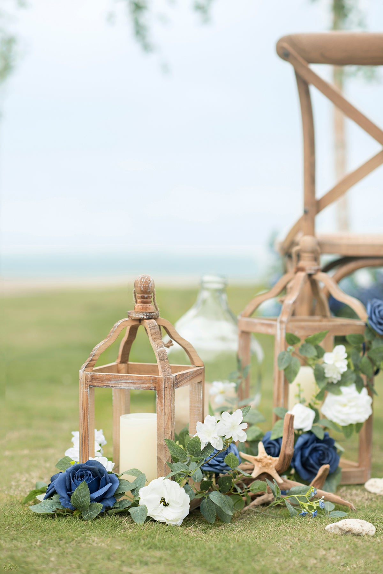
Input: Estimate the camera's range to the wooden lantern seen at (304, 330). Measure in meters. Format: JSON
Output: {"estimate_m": 1.59}
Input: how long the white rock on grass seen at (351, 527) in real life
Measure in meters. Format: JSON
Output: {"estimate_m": 0.07}
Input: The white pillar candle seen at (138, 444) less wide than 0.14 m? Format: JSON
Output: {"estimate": true}
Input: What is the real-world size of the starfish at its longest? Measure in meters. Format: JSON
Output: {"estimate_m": 0.08}
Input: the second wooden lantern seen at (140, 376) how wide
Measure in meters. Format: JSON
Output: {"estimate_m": 0.19}
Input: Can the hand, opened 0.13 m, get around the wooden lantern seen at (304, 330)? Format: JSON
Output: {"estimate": false}
